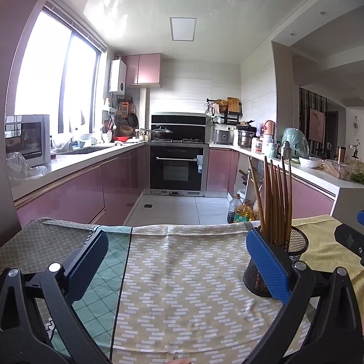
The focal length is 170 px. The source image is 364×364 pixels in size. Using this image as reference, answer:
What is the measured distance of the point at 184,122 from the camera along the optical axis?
2.713 meters

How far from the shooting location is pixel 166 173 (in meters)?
2.505

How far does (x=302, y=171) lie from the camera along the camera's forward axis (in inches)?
32.83

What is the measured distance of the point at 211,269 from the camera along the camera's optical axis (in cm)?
28.2

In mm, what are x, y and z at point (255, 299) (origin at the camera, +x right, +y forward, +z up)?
(117, 207, -185)

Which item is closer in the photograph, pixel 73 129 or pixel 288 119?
pixel 73 129

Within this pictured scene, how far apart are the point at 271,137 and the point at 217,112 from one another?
1274 mm

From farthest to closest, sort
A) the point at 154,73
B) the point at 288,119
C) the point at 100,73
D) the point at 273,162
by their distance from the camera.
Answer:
the point at 154,73, the point at 100,73, the point at 288,119, the point at 273,162

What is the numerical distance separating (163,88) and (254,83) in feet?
4.947

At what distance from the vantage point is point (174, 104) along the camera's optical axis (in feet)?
8.929

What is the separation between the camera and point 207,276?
0.265 meters

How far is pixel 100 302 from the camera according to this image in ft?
0.615

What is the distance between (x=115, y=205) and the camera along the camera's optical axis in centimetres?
138.0

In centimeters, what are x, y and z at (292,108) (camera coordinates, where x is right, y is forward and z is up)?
(129.9, 157.4, 85.2)

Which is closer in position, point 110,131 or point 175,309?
point 175,309

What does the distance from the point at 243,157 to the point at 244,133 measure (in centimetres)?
33.0

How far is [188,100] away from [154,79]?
26.66 inches
